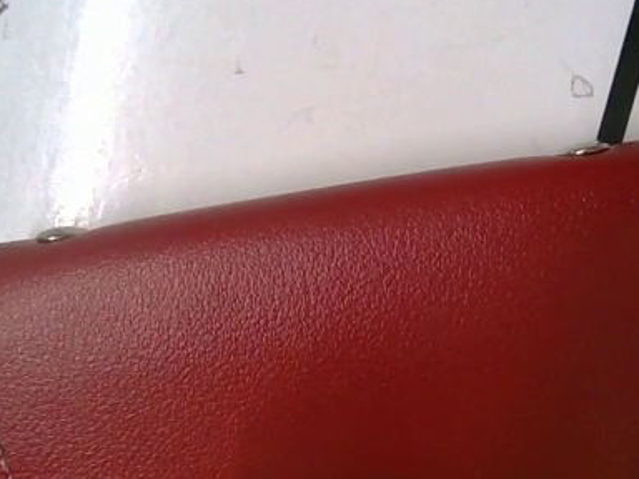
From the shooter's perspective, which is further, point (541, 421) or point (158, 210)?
point (158, 210)

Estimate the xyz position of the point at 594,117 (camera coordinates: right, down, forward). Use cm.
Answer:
(4.2, -1.8, 9.9)

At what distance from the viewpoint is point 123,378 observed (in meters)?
0.090

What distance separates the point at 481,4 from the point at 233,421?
0.230 ft

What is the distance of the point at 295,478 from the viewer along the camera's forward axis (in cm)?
8.9

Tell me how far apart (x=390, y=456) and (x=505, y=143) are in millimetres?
50

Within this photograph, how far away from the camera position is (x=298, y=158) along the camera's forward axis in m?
0.103

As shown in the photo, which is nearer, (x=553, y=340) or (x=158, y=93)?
(x=553, y=340)

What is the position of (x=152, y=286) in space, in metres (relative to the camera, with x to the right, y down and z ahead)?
(-0.022, 0.006, 0.089)

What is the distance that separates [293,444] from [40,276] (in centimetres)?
4.1

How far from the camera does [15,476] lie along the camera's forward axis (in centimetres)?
9.4

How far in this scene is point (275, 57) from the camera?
102 millimetres

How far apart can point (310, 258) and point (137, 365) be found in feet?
0.092

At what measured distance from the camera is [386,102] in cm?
10.1

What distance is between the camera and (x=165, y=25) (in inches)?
4.07

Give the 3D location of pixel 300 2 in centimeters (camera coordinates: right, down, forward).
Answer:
(-0.3, -3.5, 10.1)

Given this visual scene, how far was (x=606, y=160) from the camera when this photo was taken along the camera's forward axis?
0.085m

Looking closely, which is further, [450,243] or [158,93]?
[158,93]

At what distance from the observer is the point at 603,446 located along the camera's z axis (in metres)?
0.084
